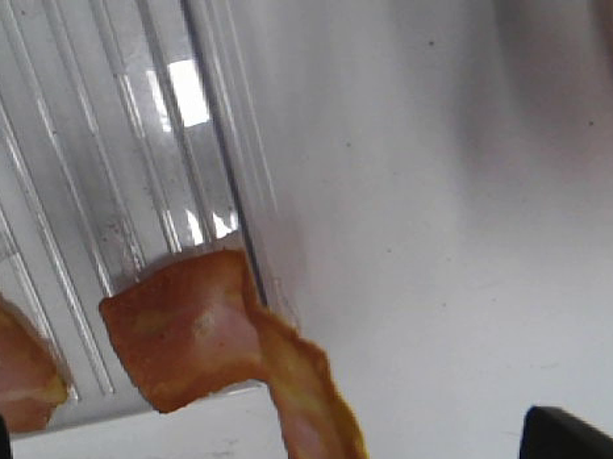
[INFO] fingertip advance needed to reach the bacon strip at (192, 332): 6.8 centimetres.
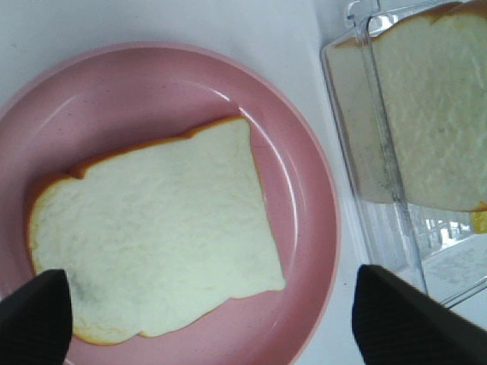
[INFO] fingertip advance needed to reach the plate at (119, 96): 12.7 centimetres.
